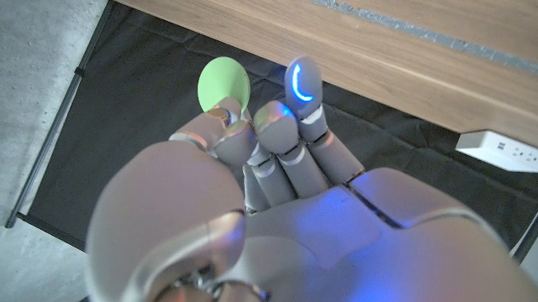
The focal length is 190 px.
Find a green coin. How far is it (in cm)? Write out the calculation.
Position in the image: (224, 84)
Edge pixels: (197, 83), (250, 85)
Apparent size = √((250 − 197)² + (85 − 83)²) = 53 px
Physical size ≈ 3.8 cm
Distance from the camera = focal length × physical size / apparent size = 190 × 3.8 / 53 = 13.6 cm
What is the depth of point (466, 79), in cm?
35.2
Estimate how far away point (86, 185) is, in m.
0.660
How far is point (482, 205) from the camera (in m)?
0.584
